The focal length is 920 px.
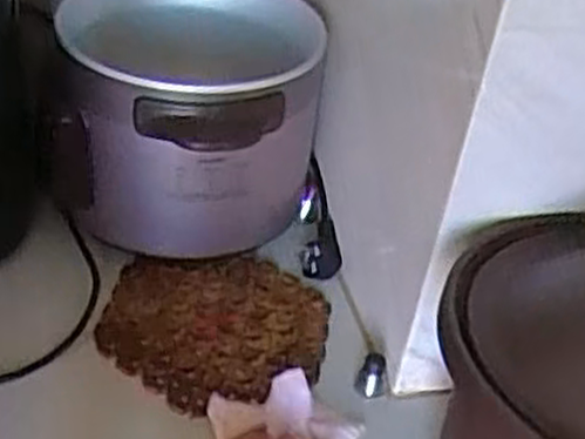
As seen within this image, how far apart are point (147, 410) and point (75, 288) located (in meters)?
0.21

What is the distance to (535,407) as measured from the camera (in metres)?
0.53

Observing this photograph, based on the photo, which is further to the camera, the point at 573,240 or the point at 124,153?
the point at 124,153

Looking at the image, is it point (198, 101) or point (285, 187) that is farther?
point (285, 187)

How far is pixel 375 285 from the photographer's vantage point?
858mm

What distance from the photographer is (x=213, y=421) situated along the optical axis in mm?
719

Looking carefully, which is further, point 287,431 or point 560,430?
point 287,431

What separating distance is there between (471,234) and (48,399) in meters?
0.36

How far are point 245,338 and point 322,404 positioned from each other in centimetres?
9.0

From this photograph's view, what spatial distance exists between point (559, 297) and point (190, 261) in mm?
382

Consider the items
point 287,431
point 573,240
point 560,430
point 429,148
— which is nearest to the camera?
point 560,430

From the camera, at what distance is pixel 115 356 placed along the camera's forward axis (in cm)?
76.8

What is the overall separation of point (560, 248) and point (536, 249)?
0.054 feet

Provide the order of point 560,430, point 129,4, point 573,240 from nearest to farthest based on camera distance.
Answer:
point 560,430 < point 573,240 < point 129,4

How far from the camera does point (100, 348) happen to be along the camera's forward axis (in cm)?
77.1

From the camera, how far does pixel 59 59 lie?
80.2cm

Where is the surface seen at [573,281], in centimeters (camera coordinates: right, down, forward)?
(17.3, 3.8, 59.0)

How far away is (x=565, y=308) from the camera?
57.0cm

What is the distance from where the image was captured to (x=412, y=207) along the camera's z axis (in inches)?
32.78

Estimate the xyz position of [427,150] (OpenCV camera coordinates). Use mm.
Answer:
(115, -59, 813)

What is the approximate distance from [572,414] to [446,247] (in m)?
0.19

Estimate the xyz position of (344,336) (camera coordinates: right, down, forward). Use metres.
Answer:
(0.045, 0.105, 0.830)

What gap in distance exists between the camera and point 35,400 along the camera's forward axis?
2.420 ft
